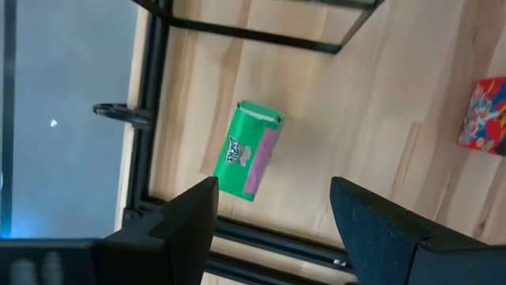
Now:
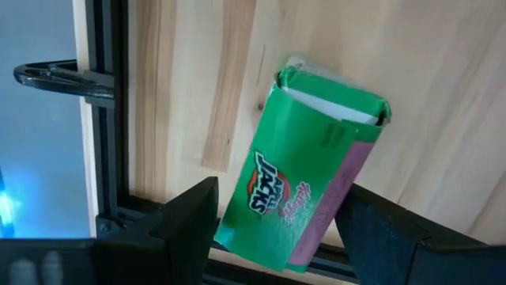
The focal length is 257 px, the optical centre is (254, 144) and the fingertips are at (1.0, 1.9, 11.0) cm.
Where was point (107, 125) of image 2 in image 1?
[141, 142]
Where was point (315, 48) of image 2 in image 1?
[271, 96]
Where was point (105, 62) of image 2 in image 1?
[146, 103]
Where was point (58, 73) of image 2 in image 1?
[118, 109]
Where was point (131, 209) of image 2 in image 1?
[150, 203]
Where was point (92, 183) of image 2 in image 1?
[124, 183]
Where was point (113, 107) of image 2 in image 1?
[148, 130]
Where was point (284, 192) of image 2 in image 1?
[240, 151]
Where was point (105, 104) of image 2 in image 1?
[143, 128]
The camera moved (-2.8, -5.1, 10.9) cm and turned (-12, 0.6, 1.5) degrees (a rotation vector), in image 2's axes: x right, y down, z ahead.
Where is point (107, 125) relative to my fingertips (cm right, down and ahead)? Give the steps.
Match in image 1: (141, 142)
Lens distortion: small
Corrected for the turn = (141, 142) rotated by (12, -0.6, -1.5) degrees = (134, 90)
Parallax in y = 90 − 125 = -35 px
Pixels from centre = 90 − 144 = -54 px
Depth = (focal length × move down − pixels from centre × move ahead) / parallax = (257 × (-5.1) − (-54) × 10.9) / (-35) = (-1310.7 − (-588.6)) / (-35) = -722.1 / (-35) = 20.6 cm
Right of the camera ≈ -12.0 cm
Down from the camera ≈ -1.5 cm
Offset = (right, down, depth) − fingertips = (-12.0, -1.5, 20.6) − (1.0, 1.9, 11.0) = (-13.0, -3.4, 9.6) cm
Between the fingers? no
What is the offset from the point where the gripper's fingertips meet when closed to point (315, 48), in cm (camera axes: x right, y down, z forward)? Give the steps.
Match in image 1: (271, 96)
Lens distortion: small
Corrected for the turn = (271, 96) rotated by (12, -0.6, -1.5) degrees = (267, 37)
Parallax in x = 267 − 315 = -48 px
Pixels from centre = 267 − 254 = 13 px
Depth = (focal length × move right − pixels from centre × move ahead) / parallax = (257 × (-2.8) − 13 × 10.9) / (-48) = (-719.6 − 141.7) / (-48) = -861.3 / (-48) = 17.9 cm
Right of the camera = (x − centre x) × depth / focal length = (315 − 254) × 17.9 / 257 = 4.2 cm
Down from the camera = (y − centre y) × depth / focal length = (48 − 144) × 17.9 / 257 = -6.7 cm
Offset = (right, down, depth) − fingertips = (4.2, -6.7, 17.9) − (1.0, 1.9, 11.0) = (3.2, -8.6, 6.9) cm
Between the fingers? no
